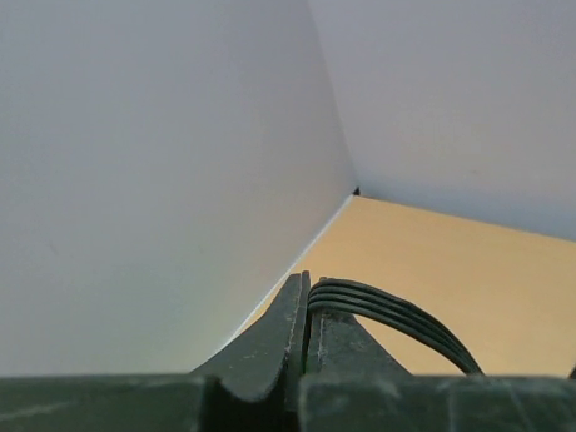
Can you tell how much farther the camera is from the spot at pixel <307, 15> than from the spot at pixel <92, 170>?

My estimate is 0.215 meters.

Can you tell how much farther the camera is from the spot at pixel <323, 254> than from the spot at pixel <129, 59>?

My estimate is 0.307 meters.

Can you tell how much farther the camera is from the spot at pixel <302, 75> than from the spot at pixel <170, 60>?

My estimate is 0.191 meters.

